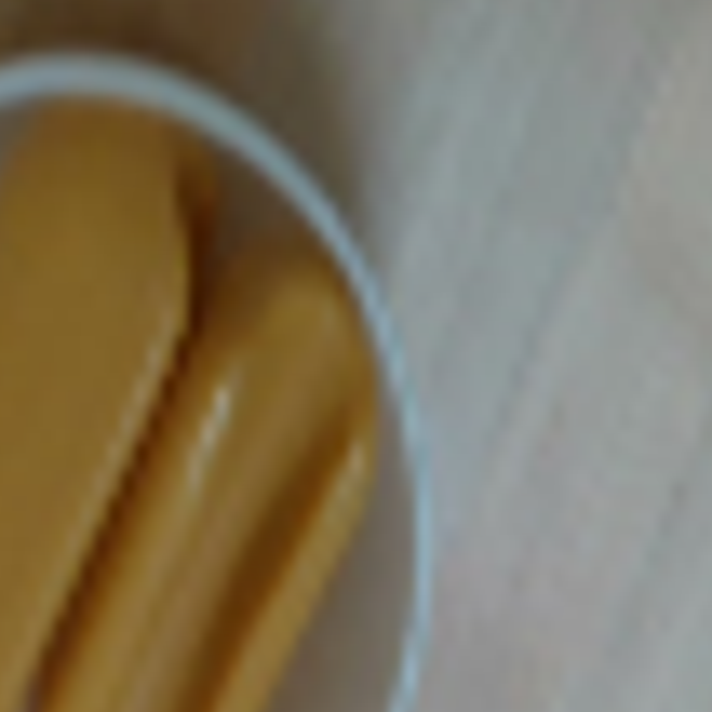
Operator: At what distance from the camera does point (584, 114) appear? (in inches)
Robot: 11.9 inches
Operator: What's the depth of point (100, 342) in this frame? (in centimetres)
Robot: 26.6 centimetres
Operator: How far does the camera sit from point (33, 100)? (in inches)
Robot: 11.0 inches
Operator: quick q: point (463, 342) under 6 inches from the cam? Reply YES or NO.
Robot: NO
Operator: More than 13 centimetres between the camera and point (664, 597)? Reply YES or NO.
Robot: YES
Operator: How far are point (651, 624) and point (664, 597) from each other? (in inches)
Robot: 0.2 inches
